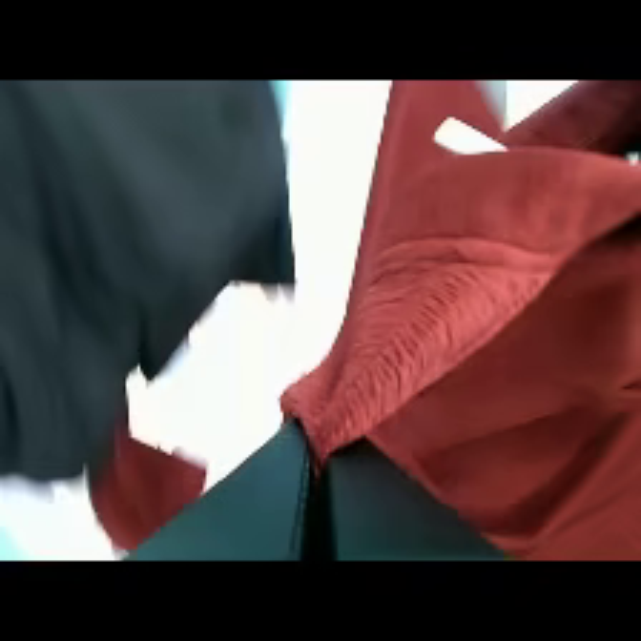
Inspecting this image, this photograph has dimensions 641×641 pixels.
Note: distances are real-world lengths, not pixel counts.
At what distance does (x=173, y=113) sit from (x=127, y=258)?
0.368 feet

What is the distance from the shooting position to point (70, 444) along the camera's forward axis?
0.47 m

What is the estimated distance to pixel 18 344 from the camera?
473mm

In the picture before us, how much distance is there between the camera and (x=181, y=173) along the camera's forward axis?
0.49m

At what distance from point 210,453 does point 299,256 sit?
0.17m

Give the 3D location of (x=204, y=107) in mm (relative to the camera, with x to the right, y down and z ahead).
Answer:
(-69, -166, 507)

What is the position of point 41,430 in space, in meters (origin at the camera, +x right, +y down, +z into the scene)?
(-0.175, 0.068, 0.467)

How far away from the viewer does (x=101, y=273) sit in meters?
0.49

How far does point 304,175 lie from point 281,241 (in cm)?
6.4

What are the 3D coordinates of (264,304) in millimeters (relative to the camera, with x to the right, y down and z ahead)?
(-26, -21, 535)

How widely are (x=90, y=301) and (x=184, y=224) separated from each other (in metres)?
0.09

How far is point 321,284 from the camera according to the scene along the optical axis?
0.55m

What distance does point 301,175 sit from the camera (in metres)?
0.57

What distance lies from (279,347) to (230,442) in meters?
0.08

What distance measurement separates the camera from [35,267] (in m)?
0.48

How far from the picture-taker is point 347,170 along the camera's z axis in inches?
22.97

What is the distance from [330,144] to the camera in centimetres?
58.6

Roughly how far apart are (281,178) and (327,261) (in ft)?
0.26
